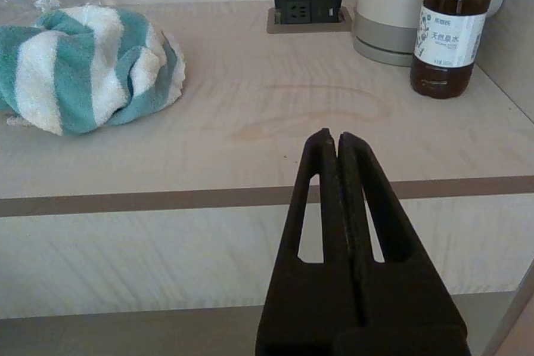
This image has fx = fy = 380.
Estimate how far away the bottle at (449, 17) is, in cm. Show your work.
True size ≈ 5.8 cm
Edges: (421, 12), (483, 24)
Size in the image = sqrt((483 - 421)^2 + (24 - 12)^2) = 63 px
Depth = focal length * true size / size in the image = 380 * 5.8 / 63 = 35.0 cm
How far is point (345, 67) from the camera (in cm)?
47.1
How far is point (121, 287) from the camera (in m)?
0.359
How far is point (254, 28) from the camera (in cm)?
58.1
